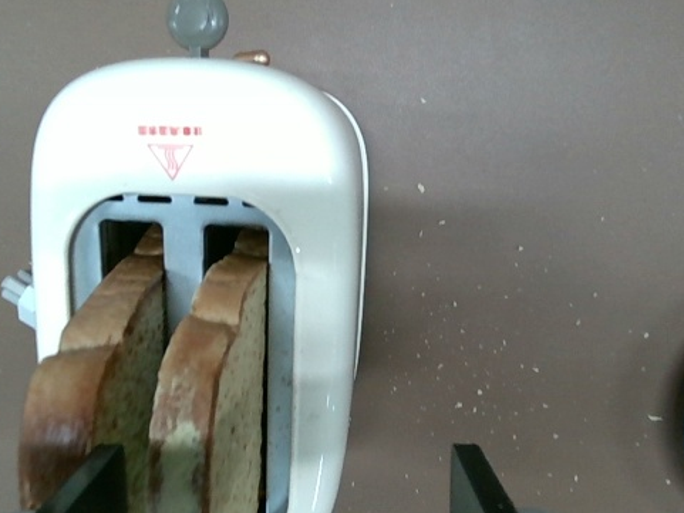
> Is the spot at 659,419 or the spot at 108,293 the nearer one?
the spot at 108,293
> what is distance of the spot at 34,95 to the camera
35.6 cm
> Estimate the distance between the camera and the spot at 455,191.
35.8 cm
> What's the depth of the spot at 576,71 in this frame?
33.9 cm
